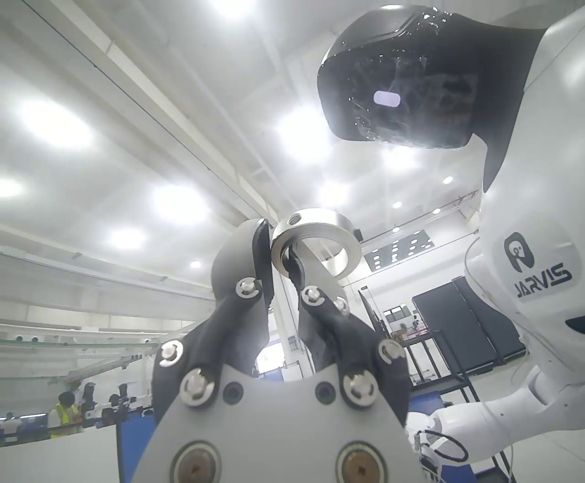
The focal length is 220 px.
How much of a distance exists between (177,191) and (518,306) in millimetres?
5245

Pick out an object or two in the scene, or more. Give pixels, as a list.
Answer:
- metal ring (320,221)

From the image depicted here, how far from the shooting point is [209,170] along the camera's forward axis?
4.545 m

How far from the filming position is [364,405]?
0.055 m

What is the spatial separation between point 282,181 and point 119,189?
360.3cm

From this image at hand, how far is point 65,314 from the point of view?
382.7cm

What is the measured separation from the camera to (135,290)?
455.7 centimetres

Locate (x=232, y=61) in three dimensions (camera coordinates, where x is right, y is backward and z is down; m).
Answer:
(-0.875, -3.654, -3.130)

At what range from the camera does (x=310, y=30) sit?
10.867ft

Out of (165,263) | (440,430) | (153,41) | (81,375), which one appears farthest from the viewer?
(165,263)

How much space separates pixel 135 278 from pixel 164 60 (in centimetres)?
393.0

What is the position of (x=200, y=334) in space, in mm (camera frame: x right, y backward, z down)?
(-29, -76, 33)

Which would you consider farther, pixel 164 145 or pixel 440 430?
pixel 164 145

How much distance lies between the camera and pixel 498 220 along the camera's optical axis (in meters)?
0.194

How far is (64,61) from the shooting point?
110.08 inches

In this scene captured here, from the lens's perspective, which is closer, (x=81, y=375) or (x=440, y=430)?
(x=440, y=430)

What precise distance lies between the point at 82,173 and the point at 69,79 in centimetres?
144.9

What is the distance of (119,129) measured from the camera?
370.9cm
